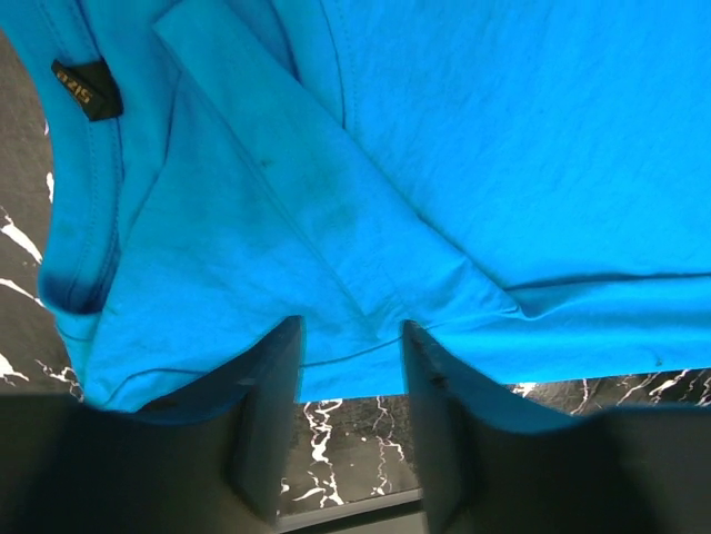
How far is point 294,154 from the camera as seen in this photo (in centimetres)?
15.9

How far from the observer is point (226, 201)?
0.543ft

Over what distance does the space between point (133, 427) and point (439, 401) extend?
60mm

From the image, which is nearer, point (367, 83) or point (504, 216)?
point (367, 83)

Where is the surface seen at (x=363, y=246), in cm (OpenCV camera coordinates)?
(0.3, -1.1, 19.0)

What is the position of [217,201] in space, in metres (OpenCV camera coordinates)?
(-0.053, -0.026, 0.164)

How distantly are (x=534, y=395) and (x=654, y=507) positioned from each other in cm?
30.9

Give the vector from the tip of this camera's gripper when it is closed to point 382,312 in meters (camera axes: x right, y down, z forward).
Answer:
(0.014, 0.001, 0.064)

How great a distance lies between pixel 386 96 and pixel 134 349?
144 mm

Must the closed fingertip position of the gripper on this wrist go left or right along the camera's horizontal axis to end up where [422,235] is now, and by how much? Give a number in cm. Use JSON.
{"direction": "right", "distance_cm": 3.1}

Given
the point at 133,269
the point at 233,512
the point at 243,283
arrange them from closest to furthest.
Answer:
1. the point at 233,512
2. the point at 133,269
3. the point at 243,283

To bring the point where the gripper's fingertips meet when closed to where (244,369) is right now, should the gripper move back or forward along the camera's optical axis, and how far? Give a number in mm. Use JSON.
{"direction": "back", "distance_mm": 55}

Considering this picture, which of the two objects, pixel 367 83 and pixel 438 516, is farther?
pixel 367 83

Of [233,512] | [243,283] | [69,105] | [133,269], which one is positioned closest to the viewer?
[233,512]

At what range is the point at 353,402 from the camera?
266 millimetres

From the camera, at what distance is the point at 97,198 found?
0.156 m

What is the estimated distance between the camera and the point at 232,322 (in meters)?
0.193

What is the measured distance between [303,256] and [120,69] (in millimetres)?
93

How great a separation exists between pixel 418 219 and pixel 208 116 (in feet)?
0.308

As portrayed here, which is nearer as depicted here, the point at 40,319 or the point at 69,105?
the point at 69,105

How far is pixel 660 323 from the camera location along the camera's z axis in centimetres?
28.2

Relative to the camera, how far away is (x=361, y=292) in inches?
8.03

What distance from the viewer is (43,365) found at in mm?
197

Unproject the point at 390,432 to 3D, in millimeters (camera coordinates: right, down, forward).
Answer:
(23, 110, 294)

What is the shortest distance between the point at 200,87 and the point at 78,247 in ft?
0.261

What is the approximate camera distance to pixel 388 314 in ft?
0.704

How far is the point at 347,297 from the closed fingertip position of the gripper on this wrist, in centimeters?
5.7
